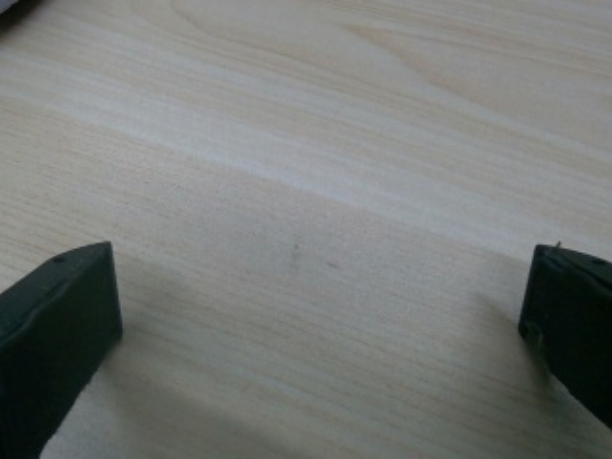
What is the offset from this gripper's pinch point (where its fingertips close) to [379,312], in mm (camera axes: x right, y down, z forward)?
(15, 14, -11)

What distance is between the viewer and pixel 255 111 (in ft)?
0.42

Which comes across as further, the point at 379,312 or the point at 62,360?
the point at 379,312

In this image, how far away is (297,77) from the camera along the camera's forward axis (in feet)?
0.45

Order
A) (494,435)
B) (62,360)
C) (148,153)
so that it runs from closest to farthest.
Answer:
(62,360) < (494,435) < (148,153)

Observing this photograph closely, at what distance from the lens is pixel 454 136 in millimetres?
128

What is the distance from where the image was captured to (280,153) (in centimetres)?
12.2

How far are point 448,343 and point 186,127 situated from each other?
94 millimetres

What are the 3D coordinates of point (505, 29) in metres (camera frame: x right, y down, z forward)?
(0.071, -0.072, 0.152)

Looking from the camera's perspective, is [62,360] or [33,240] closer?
[62,360]

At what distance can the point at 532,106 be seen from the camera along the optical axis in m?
0.14

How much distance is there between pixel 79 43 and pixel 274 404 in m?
0.13

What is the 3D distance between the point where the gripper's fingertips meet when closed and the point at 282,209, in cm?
1.5

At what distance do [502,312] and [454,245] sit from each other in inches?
0.78

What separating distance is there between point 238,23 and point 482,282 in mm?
117

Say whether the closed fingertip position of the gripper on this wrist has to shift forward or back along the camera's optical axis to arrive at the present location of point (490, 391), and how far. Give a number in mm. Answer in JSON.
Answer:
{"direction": "back", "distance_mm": 17}

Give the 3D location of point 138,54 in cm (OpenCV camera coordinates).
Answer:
(-5.7, -5.9, 13.7)

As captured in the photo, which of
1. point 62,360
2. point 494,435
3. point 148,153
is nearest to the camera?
point 62,360

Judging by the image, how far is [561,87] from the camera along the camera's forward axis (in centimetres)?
14.0

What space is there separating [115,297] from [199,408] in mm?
31

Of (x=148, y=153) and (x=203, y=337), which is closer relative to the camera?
(x=203, y=337)

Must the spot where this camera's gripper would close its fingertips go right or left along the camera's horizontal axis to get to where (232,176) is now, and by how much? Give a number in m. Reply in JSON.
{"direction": "left", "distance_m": 0.023}

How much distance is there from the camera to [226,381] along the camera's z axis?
92mm

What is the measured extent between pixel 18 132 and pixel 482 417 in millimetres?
146

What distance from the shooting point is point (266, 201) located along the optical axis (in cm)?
11.4

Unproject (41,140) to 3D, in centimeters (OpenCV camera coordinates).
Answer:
(-7.9, -2.7, 11.9)

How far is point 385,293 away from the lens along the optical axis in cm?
10.4
